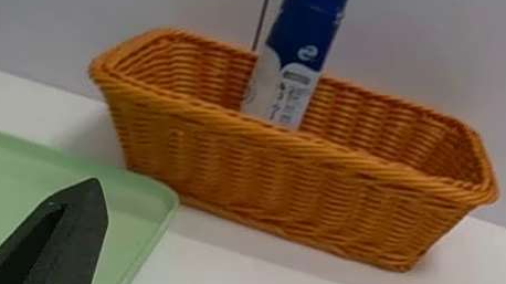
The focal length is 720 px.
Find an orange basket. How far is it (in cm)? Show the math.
Location: (311, 171)
Endpoints: (99, 90), (473, 210)
Size in the image = √((473 - 99)² + (210 - 90)²) = 393 px
Actual size ≈ 25.9 cm
Depth = focal length · actual size / size in the image = 720 · 25.9 / 393 = 47.5 cm
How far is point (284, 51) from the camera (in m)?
0.54
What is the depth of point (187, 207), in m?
0.54
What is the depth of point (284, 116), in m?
0.56
